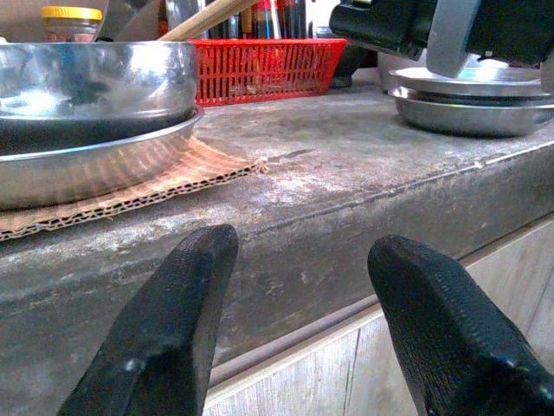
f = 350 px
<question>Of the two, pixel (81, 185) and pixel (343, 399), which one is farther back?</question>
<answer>pixel (343, 399)</answer>
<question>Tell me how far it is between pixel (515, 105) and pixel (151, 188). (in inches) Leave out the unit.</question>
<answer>11.2</answer>
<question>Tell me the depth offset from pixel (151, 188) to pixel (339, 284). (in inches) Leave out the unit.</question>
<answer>1.5</answer>
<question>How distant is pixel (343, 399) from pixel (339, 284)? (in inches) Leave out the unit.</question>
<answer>4.4</answer>
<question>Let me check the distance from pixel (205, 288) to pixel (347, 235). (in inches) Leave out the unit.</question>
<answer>5.4</answer>
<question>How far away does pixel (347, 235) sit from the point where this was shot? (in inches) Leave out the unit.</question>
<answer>7.7</answer>
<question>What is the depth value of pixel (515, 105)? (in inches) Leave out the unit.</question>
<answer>11.1</answer>
